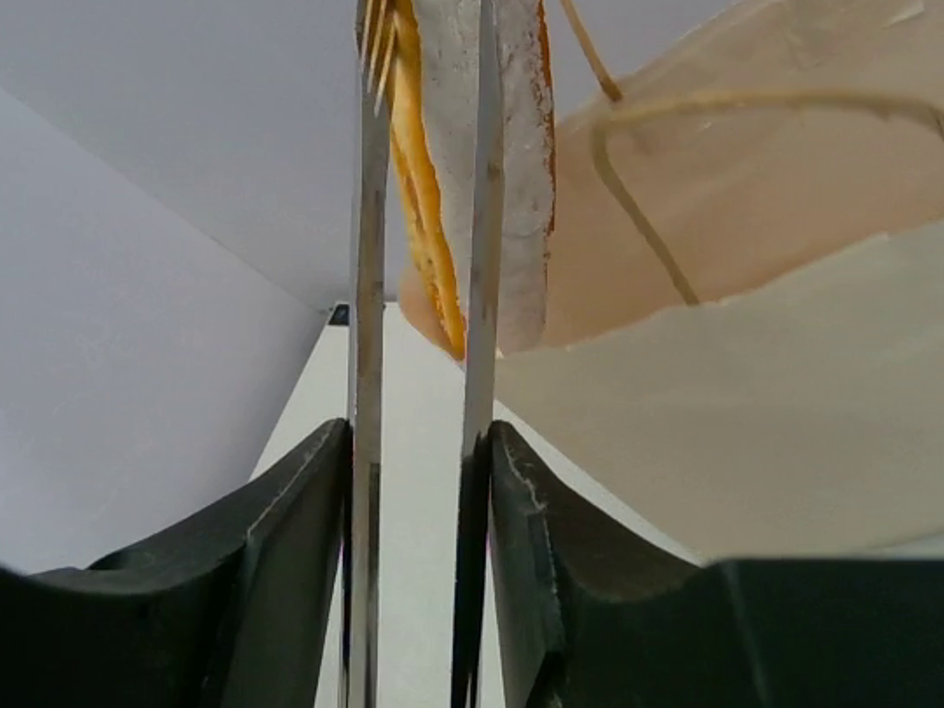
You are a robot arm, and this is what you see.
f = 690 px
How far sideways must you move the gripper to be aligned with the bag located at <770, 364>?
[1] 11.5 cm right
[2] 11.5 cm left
[1]
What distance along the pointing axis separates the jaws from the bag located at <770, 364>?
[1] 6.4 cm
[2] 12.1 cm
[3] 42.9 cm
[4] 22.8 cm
[1]
